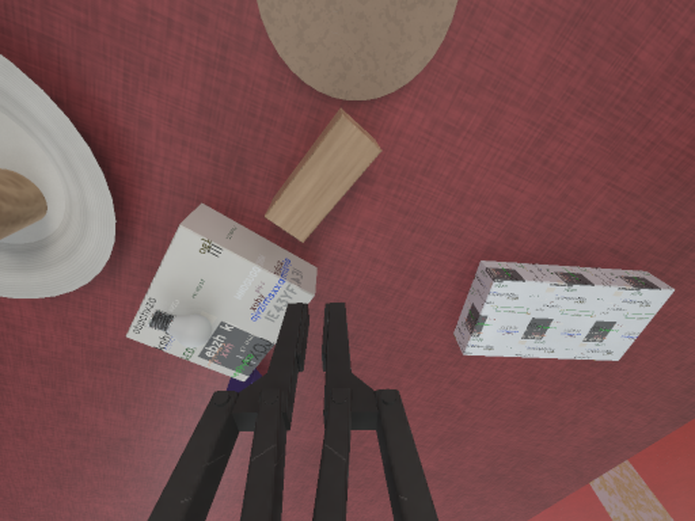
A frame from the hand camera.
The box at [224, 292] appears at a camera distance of 19 centimetres.
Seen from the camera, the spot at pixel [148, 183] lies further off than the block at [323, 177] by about 3 centimetres.
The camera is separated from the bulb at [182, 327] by 19 centimetres.
